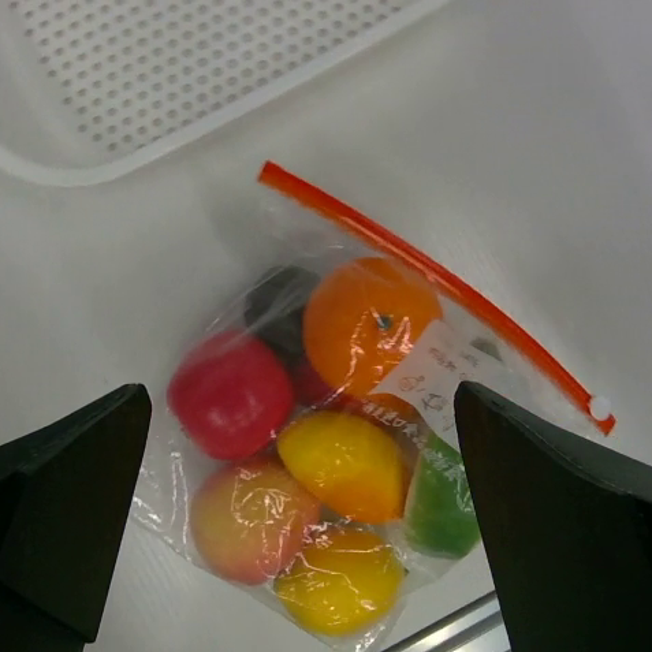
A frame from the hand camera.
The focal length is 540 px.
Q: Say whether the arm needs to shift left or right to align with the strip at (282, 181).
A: Left
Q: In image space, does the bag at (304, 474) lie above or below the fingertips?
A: Below
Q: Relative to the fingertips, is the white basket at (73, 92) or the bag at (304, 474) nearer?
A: The bag
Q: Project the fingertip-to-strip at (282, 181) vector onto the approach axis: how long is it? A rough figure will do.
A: Approx. 16 centimeters
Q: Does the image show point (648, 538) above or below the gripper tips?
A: Below
